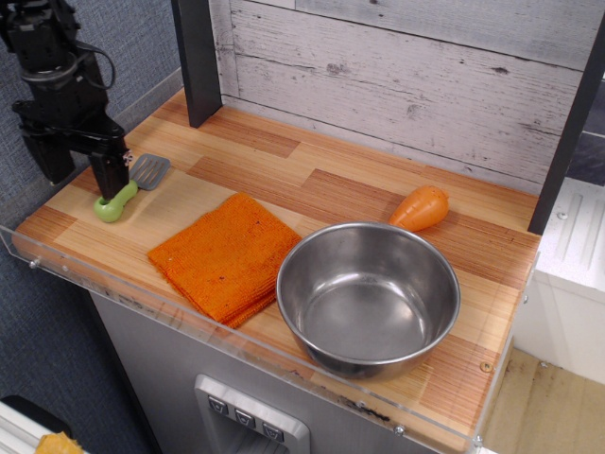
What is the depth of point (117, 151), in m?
0.435
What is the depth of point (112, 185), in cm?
45.2
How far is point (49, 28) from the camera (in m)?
0.380
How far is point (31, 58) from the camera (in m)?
0.391
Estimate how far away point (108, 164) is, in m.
0.437
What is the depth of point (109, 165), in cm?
43.8
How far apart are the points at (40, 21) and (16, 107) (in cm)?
9.7
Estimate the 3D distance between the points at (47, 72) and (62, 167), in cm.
10.9
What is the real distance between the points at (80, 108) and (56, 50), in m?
0.050
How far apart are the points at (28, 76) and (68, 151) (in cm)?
10.1
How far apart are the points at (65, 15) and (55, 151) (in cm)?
12.4
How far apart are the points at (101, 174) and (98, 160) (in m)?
0.015
